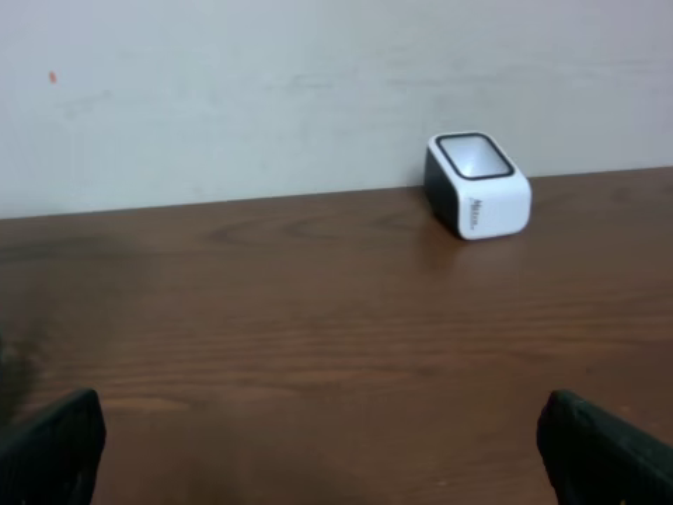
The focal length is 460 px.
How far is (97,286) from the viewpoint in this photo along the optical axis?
1.442 feet

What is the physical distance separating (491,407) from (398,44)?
0.439 metres

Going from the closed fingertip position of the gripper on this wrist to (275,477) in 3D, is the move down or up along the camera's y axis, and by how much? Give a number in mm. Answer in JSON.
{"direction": "down", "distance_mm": 101}

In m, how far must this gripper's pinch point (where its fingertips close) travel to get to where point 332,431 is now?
0.219

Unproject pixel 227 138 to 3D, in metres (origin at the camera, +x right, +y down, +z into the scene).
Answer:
(-0.139, -0.146, 0.577)

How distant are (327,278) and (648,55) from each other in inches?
21.61

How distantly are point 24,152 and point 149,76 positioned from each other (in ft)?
0.603

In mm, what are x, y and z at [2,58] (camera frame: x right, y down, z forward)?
(-375, -218, 493)

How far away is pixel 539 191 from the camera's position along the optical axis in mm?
637

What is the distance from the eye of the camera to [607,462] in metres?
0.074

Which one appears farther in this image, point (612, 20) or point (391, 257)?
point (612, 20)

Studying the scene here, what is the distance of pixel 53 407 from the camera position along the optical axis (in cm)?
7.9

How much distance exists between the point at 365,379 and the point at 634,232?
395 mm

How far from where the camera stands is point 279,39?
535 mm

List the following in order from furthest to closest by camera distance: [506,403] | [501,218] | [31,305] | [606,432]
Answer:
[501,218] > [31,305] > [506,403] > [606,432]

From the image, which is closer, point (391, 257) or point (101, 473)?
point (101, 473)

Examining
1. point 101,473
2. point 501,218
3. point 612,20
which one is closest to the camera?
point 101,473

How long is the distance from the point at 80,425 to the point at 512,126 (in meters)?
0.661

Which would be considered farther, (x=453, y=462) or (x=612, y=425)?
(x=453, y=462)

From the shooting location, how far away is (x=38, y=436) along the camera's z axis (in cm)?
7.3

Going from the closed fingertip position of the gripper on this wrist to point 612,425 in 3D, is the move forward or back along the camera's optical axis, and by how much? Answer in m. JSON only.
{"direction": "back", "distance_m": 0.019}

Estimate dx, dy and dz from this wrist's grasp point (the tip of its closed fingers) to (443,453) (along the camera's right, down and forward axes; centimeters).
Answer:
(7.1, 9.1, 18.9)

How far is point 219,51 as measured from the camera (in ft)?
1.735

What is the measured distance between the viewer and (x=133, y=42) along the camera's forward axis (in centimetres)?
50.8

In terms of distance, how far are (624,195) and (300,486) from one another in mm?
588

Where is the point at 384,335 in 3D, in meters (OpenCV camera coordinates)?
(0.040, 0.069, 0.378)

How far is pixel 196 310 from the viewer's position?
40.9 cm
